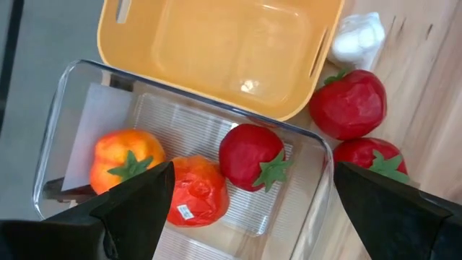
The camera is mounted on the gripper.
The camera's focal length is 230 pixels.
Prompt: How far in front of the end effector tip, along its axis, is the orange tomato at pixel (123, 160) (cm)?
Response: Around 10.9 centimetres to go.

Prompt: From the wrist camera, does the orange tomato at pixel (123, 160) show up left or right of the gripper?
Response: Confirmed: left.

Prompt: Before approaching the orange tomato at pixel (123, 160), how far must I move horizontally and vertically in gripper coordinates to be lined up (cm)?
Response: Move the gripper 11.9 centimetres to the left and 4.9 centimetres down.

